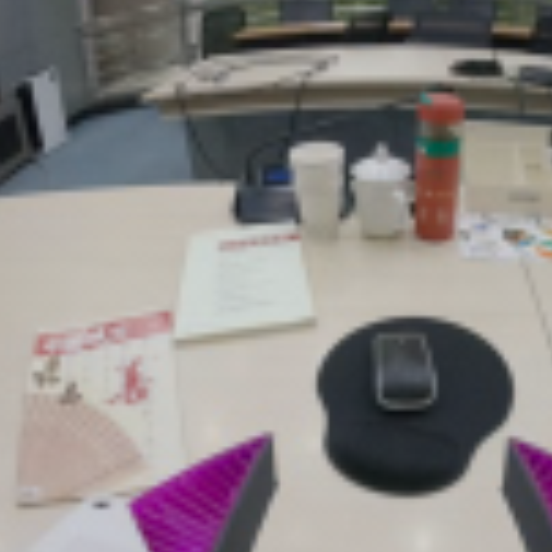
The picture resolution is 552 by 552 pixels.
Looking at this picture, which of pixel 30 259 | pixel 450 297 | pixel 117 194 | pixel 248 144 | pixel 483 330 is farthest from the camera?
pixel 248 144

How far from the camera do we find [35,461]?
457 mm

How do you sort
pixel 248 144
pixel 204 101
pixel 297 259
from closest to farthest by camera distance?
pixel 297 259 → pixel 204 101 → pixel 248 144

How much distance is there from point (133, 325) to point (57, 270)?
0.27 metres

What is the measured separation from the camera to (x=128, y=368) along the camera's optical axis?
0.56m

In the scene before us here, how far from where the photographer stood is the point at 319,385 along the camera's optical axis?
1.665 feet

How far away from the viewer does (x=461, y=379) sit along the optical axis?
0.48 metres

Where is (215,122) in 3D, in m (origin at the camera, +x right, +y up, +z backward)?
(-0.306, 0.710, -2.175)

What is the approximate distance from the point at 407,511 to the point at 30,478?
396 millimetres

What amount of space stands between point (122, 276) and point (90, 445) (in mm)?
332

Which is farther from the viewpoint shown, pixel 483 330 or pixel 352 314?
pixel 352 314

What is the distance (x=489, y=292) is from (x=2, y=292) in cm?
81.3

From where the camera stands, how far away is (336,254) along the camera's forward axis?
723 millimetres

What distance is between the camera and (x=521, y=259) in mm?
644

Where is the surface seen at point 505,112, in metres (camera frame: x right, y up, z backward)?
(0.856, 0.640, -1.609)

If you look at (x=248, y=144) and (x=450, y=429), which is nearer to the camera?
(x=450, y=429)

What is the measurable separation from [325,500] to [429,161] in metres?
0.48

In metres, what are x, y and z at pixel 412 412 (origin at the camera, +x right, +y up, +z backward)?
(0.133, -0.139, -0.456)

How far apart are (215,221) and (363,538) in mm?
623

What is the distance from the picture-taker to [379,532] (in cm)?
35.8

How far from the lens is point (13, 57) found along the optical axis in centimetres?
386.0

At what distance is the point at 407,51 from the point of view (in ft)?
7.25

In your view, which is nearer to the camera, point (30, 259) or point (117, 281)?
point (117, 281)
